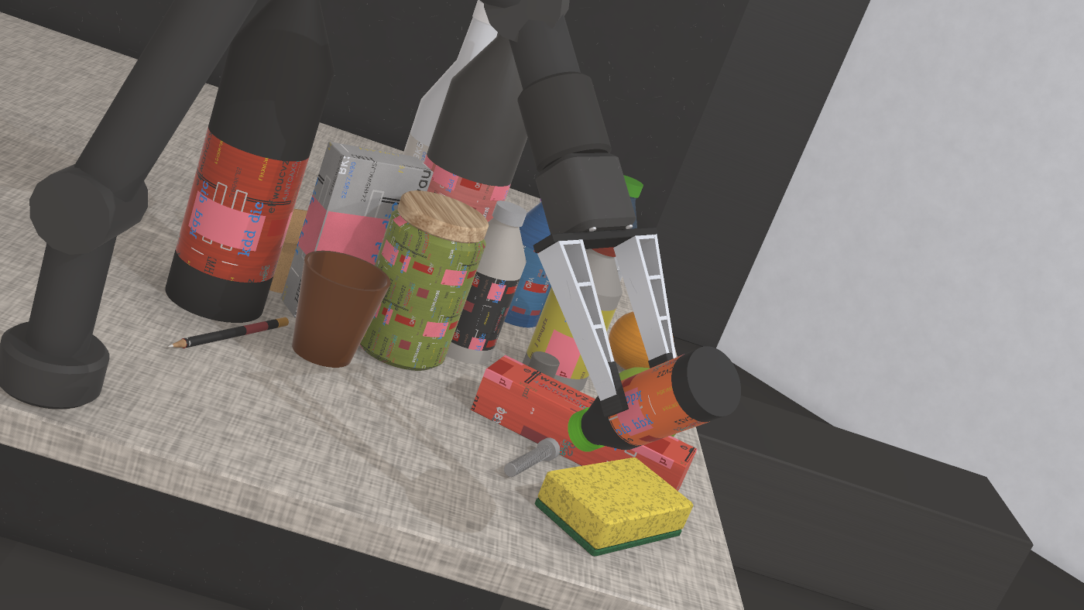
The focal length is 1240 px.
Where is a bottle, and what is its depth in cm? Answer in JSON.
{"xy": [662, 402], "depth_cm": 79.4}
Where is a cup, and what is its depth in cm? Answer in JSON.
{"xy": [336, 306], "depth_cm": 104.0}
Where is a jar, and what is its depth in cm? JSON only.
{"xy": [424, 279], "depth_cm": 108.2}
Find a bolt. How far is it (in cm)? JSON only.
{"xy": [533, 457], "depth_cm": 102.1}
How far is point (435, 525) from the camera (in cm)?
90.0
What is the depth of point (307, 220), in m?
1.13
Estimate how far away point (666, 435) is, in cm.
82.0
